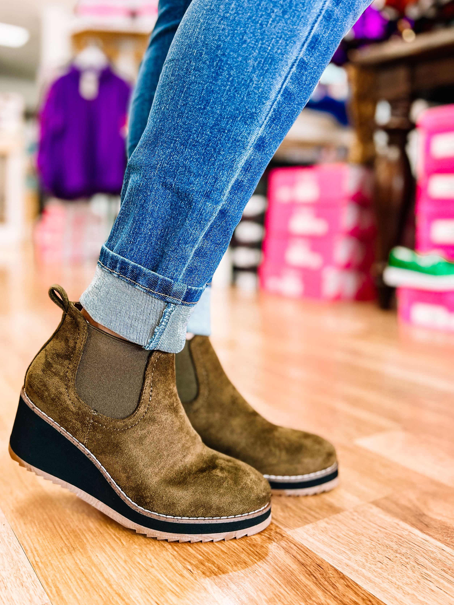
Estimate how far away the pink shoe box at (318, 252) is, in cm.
189.0
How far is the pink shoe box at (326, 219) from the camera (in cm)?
188.3
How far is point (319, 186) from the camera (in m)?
1.880
